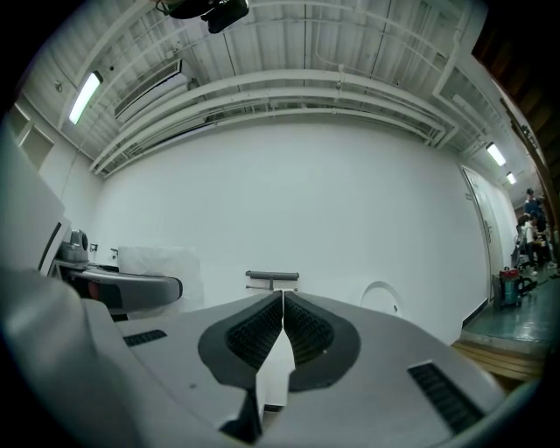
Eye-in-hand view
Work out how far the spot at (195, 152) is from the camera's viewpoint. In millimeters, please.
It's roughly 1277 mm from the lens.
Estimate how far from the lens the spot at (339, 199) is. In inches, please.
Somewhere near 38.3 in.
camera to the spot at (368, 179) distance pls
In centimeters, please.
It's 100.7 cm away.
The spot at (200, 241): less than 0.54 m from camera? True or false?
false
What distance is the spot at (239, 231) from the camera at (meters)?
About 0.958 m from the camera.
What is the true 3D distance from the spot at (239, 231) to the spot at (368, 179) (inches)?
I'd say 46.3 in.
